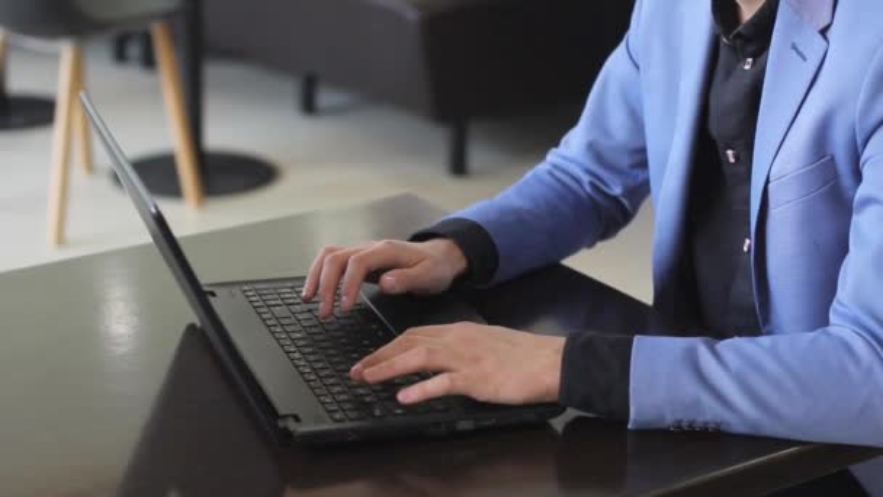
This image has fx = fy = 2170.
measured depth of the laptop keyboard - 1.8 m
